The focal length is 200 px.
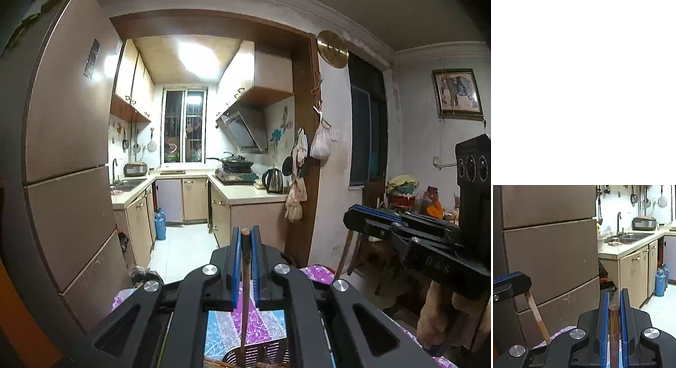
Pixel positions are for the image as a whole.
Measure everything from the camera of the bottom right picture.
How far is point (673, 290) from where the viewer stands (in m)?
2.53

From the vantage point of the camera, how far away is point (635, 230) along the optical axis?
2822 millimetres

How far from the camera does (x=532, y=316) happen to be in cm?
85.2

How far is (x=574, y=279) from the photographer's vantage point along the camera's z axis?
1.02m

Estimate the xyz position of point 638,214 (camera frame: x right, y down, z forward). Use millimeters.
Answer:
(858, -995, 2962)

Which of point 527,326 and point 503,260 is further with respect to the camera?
point 527,326

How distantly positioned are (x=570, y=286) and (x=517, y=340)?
398 mm

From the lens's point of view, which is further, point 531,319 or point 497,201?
point 531,319

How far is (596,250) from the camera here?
1.12 m

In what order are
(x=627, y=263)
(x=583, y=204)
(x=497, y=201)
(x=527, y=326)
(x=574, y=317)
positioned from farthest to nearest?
(x=627, y=263) → (x=574, y=317) → (x=583, y=204) → (x=527, y=326) → (x=497, y=201)

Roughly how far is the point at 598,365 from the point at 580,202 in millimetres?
966

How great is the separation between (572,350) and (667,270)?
2707mm

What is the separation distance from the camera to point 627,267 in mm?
1656

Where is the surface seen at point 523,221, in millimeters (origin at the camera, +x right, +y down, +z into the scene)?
(-248, -206, 731)

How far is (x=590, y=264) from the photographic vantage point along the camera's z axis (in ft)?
3.59

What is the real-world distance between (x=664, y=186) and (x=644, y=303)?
1.89 metres

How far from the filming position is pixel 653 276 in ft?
7.63

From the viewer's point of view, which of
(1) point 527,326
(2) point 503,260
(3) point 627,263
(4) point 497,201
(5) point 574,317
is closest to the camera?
(4) point 497,201

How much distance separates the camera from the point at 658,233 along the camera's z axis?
251.7cm

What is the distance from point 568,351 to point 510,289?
106 mm

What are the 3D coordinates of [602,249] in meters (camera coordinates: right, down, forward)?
(0.159, -0.236, 1.696)

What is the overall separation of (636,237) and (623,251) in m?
0.73

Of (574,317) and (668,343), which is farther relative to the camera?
(574,317)
